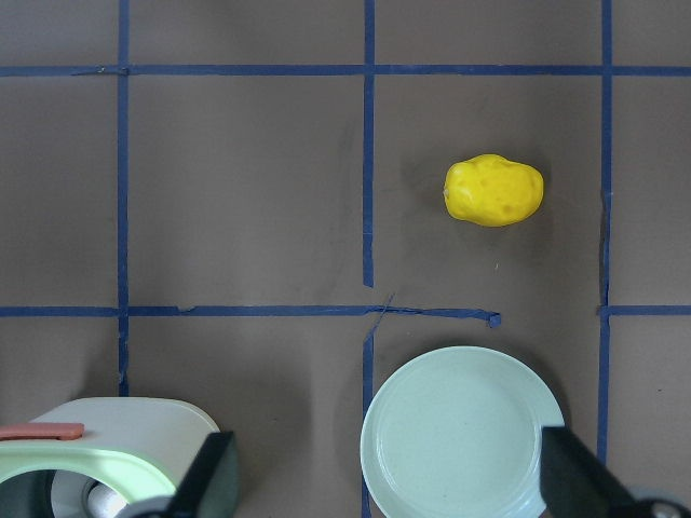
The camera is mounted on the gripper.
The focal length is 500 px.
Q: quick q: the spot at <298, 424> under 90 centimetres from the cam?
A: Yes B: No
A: A
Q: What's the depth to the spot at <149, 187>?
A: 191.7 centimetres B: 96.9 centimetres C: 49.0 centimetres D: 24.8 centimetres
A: C
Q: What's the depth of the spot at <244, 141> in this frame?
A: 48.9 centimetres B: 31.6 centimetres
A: A
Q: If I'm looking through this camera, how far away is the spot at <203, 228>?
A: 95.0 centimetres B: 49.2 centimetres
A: B
